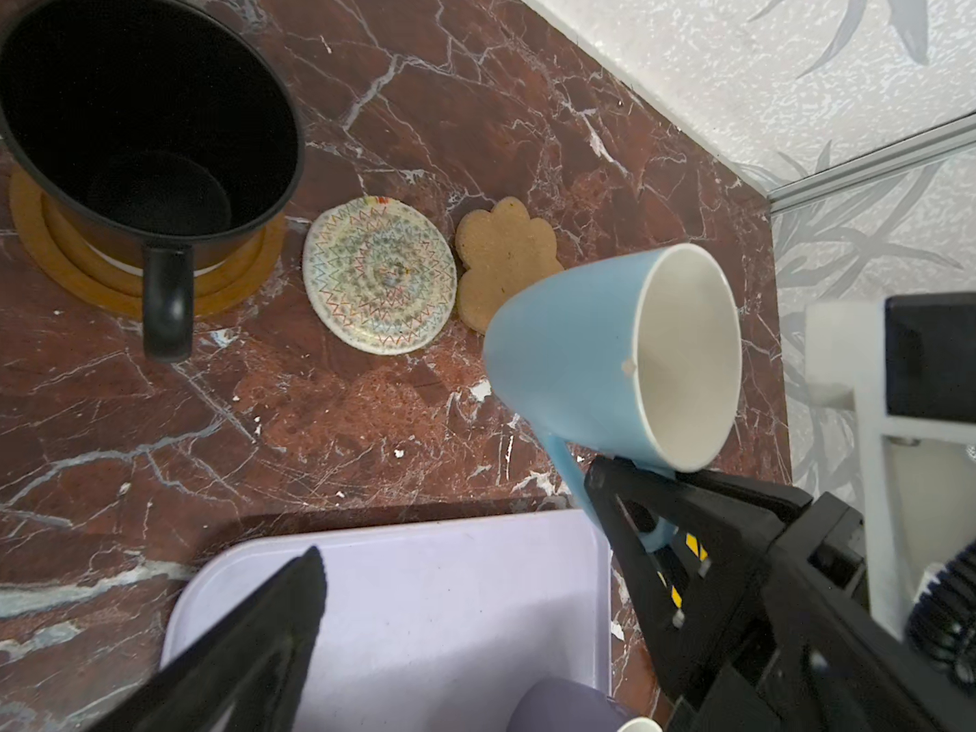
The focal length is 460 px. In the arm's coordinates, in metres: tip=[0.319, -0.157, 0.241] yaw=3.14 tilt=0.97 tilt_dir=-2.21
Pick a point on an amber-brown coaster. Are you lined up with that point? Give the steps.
Amber-brown coaster: pixel (52, 240)
Going straight down, the gripper lands at: (274, 502)
Error right in the image ≈ -0.109 m
Error up in the image ≈ 0.115 m
Image right, in the arm's axes = (cos(yaw), sin(yaw)) = (cos(3.14), sin(3.14)) = (-1.000, 0.002)
Image up, in the arm's axes = (-sin(yaw), cos(yaw)) = (-0.002, -1.000)
Move = error right × image right + error up × image up = -0.109 × (-1.000, 0.002) + 0.115 × (-0.002, -1.000) = (0.109, -0.115) m
Target = tip + move = (0.319, -0.157) + (0.109, -0.115) = (0.428, -0.272) m
Distance to move = √(0.109² + (-0.115)²) = 0.158 m
Lined up (within 0.02 m)? 0.158 ≥ 0.02, so no
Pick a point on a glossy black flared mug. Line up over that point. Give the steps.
Glossy black flared mug: pixel (143, 111)
Going straight down, the gripper lands at: (274, 502)
Error right in the image ≈ -0.086 m
Error up in the image ≈ 0.169 m
Image right, in the arm's axes = (cos(yaw), sin(yaw)) = (cos(3.14), sin(3.14)) = (-1.000, 0.002)
Image up, in the arm's axes = (-sin(yaw), cos(yaw)) = (-0.002, -1.000)
Move = error right × image right + error up × image up = -0.086 × (-1.000, 0.002) + 0.169 × (-0.002, -1.000) = (0.086, -0.169) m
Target = tip + move = (0.319, -0.157) + (0.086, -0.169) = (0.405, -0.326) m
Distance to move = √(0.086² + (-0.169)²) = 0.190 m
Lined up before moving (within 0.02 m)? 0.190 ≥ 0.02, so no
